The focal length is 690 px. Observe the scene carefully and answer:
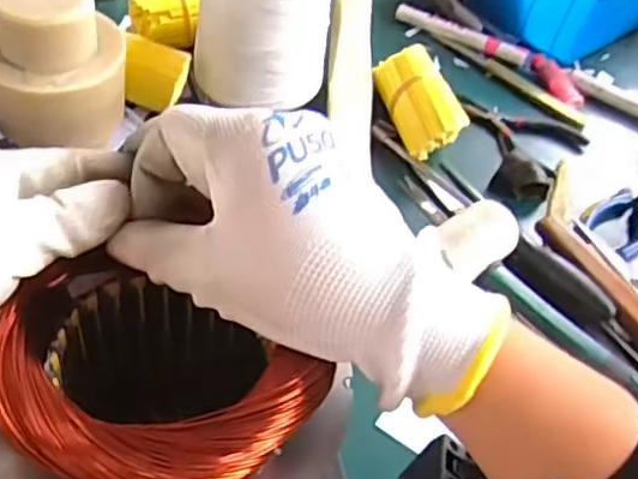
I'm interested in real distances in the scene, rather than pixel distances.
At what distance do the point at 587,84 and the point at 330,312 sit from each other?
60.3 centimetres

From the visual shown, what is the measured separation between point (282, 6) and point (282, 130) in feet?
1.256

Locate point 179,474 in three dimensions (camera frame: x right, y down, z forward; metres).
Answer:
(-0.046, 0.078, 0.215)

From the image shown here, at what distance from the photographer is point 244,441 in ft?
0.763

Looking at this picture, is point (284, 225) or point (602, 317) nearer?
point (284, 225)

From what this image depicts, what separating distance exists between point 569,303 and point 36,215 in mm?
408

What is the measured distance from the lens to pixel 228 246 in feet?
0.775

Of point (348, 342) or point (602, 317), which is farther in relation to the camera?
point (602, 317)

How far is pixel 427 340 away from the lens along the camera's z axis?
0.729 feet

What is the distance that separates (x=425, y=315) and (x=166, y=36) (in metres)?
0.526

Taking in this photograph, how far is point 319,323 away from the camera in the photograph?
22.9 centimetres

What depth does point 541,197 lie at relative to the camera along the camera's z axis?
0.622 meters

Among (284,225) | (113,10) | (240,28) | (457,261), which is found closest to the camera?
(284,225)

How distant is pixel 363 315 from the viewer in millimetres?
223

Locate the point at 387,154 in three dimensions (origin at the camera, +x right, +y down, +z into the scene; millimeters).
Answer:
(56, -70, 632)

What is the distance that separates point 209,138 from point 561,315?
0.346m

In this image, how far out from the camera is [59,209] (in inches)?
9.67

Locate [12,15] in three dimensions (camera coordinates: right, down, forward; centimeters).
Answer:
(-21.7, -15.5, 48.7)

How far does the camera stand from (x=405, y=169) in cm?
62.9

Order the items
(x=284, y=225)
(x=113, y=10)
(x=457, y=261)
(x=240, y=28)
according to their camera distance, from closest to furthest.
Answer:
(x=284, y=225), (x=457, y=261), (x=240, y=28), (x=113, y=10)

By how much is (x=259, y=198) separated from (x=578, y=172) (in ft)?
1.769

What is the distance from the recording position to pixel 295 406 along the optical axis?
9.59 inches

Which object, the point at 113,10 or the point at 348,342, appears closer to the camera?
the point at 348,342
